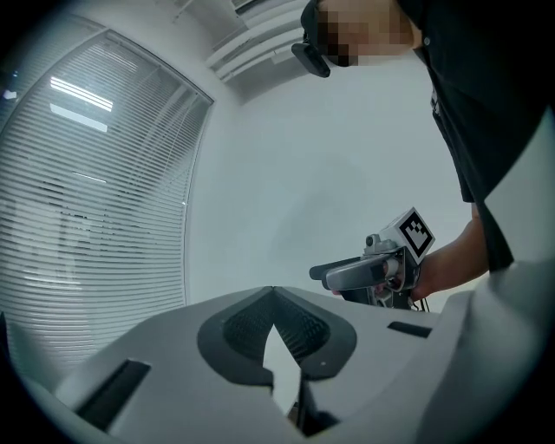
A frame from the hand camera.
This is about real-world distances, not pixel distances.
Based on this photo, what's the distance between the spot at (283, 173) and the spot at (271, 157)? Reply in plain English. Looks like 0.164m.
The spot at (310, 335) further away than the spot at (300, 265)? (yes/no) No.
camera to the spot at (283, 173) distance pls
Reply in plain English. 0.745m from the camera.
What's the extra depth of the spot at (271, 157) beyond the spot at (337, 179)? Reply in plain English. It's 0.198m farther away.
